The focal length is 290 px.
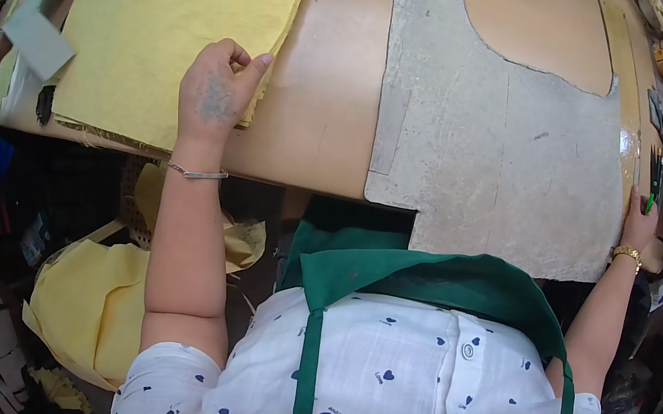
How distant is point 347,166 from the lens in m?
0.30

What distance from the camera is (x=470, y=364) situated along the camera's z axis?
157 mm

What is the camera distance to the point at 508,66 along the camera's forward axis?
10.51 inches

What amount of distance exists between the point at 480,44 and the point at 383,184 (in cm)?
21.0

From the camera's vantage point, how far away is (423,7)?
267 millimetres

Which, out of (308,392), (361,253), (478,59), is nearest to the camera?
(308,392)

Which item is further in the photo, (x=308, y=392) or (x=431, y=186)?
(x=431, y=186)

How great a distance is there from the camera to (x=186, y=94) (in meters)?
0.22

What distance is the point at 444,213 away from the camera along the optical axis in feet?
0.97

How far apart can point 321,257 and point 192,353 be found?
0.14 metres

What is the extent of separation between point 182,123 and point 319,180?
152 millimetres

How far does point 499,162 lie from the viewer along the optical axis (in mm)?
287

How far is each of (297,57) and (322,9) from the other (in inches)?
2.82

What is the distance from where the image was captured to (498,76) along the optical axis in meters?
0.27

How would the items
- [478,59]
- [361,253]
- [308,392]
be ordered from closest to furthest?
[308,392]
[361,253]
[478,59]

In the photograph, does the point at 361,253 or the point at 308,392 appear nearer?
the point at 308,392

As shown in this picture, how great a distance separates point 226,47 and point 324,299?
0.23 meters

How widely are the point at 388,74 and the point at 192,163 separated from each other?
21.8 cm

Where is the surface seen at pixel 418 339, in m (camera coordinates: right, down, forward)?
(0.058, 0.088, 0.170)

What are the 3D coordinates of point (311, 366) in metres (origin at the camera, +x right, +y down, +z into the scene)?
(-0.012, 0.092, 0.147)

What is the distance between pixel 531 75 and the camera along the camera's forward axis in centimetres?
26.4

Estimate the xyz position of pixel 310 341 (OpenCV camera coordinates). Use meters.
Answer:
(-0.013, 0.083, 0.163)
